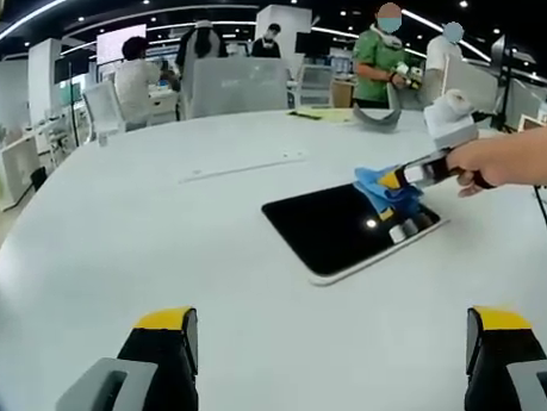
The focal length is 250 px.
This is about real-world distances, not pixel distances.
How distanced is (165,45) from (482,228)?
7090 millimetres

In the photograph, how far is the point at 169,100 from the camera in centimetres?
227.0

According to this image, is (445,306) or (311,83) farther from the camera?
(311,83)

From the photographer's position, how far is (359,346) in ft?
0.578

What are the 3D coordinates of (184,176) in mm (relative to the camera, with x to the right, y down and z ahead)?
(-176, -53, 469)

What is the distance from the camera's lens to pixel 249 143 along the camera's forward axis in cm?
63.6

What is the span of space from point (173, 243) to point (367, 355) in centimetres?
24.9

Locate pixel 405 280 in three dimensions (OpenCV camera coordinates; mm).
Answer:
(137, 82, 234)

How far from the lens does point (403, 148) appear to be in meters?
0.630

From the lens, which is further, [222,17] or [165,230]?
[222,17]

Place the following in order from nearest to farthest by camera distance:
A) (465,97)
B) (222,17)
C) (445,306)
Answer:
(445,306), (465,97), (222,17)

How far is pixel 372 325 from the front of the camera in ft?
0.631

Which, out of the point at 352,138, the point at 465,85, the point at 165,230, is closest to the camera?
the point at 165,230

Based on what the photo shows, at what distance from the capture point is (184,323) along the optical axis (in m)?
0.095

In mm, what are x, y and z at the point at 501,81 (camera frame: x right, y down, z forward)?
(1750, -1017, 1208)

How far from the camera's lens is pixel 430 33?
157.17 inches

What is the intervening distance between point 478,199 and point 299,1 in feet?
20.563

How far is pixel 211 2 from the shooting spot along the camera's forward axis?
4496 millimetres

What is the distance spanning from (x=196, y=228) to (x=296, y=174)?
0.730 ft

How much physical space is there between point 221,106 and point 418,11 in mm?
5458

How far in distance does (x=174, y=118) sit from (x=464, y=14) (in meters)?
5.565

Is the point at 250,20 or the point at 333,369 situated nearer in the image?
the point at 333,369

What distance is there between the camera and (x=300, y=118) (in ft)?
3.027
